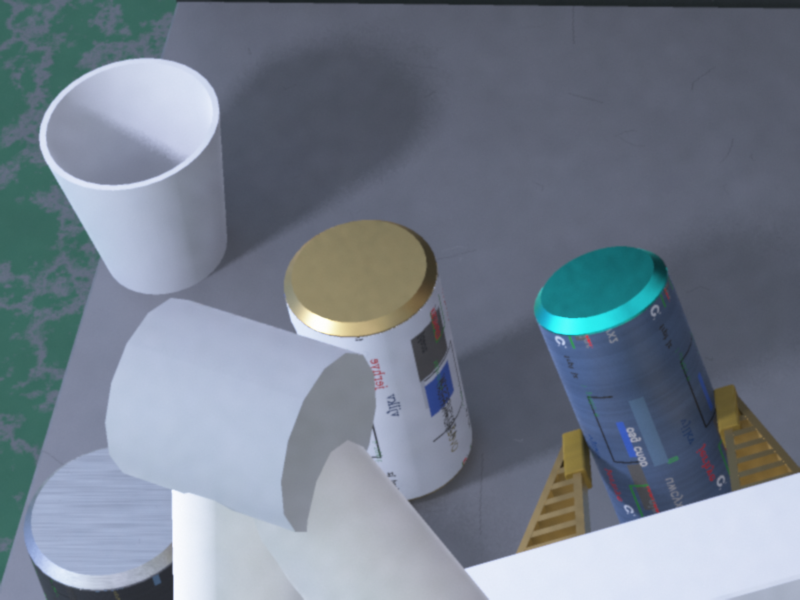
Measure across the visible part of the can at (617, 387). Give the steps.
Actual span ≈ 5.2 cm
Endpoints: (572, 405), (700, 357)
Span in pixels = √((700 − 572)² + (405 − 357)²) = 137 px
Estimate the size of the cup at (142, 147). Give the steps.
Actual span ≈ 11.0 cm
Endpoints: (97, 69), (213, 270)
Span in pixels = √((213 − 97)² + (270 − 69)²) = 232 px
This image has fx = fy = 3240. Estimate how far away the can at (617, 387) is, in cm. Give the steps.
Distance from the camera = focal length × actual span ÷ span in pixels = 3240 × 5.2 ÷ 137 = 123.0 cm
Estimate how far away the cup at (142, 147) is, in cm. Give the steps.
Distance from the camera = focal length × actual span ÷ span in pixels = 3240 × 11.0 ÷ 232 = 153.6 cm
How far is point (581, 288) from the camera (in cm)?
122.1
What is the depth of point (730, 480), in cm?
119.8
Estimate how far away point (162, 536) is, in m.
1.31
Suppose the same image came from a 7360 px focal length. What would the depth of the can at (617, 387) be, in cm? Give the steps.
Distance from the camera = focal length × actual span ÷ span in pixels = 7360 × 5.2 ÷ 137 = 279.4 cm
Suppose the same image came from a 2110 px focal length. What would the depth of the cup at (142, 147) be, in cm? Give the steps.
Distance from the camera = focal length × actual span ÷ span in pixels = 2110 × 11.0 ÷ 232 = 100.0 cm
